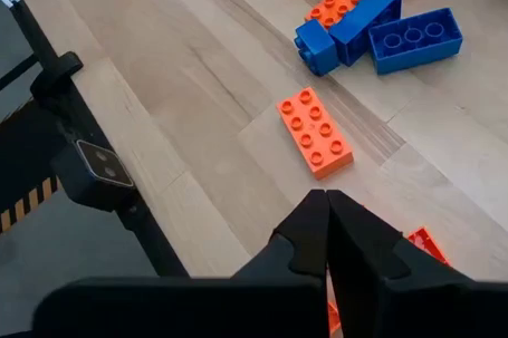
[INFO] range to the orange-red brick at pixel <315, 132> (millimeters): 265
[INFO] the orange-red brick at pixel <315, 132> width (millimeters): 31
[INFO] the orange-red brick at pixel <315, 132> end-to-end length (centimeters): 6.5
